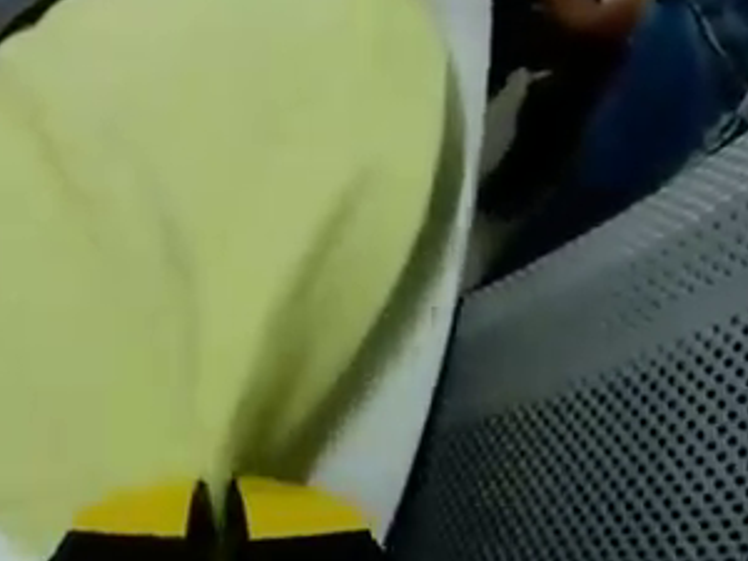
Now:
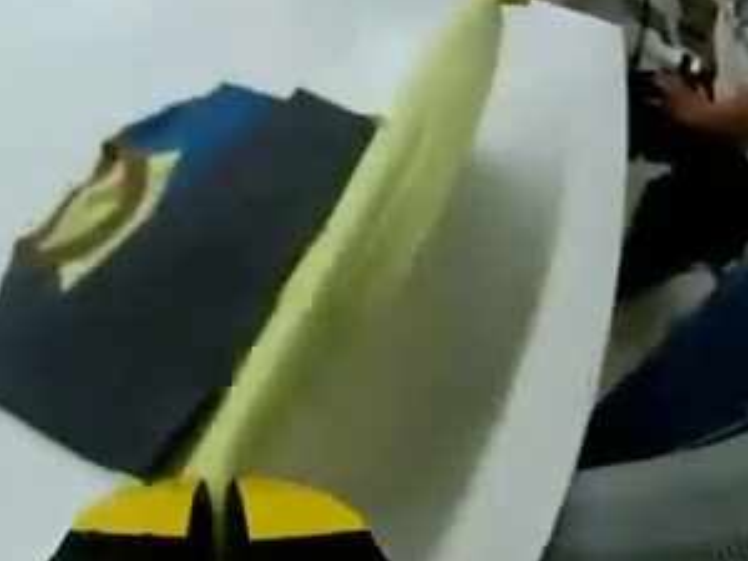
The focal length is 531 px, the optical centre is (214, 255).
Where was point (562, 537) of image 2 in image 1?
[460, 387]
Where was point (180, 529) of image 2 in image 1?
on the gripper
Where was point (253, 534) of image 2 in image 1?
on the gripper
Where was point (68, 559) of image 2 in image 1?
on the gripper
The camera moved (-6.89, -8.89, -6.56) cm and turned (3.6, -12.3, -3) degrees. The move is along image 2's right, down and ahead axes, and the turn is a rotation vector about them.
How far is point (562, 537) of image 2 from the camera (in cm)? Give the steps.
Match in image 1: (460, 387)
Lens distortion: too large to triangulate
Estimated depth ≈ 20.6 cm
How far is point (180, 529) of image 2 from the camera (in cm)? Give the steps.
Match in image 1: it moves with the camera, so can't triangulate
Estimated depth ≈ 8.7 cm
